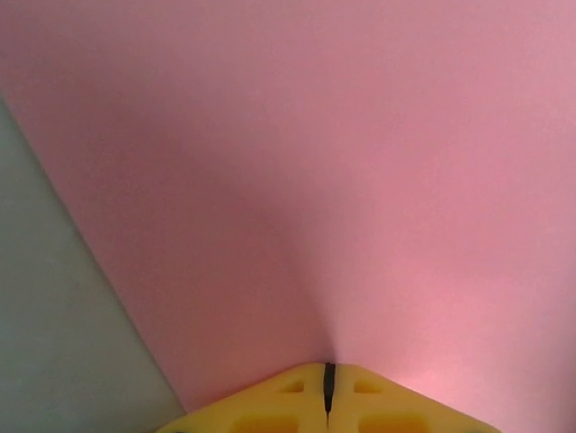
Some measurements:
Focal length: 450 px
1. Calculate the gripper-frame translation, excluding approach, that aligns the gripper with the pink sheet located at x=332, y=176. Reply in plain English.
Depth aside, aligning with the pink sheet needs a move of 0.1 cm to the right and 4.5 cm up.
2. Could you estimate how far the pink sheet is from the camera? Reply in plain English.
The pink sheet lies at roughly 7.8 cm from the camera.
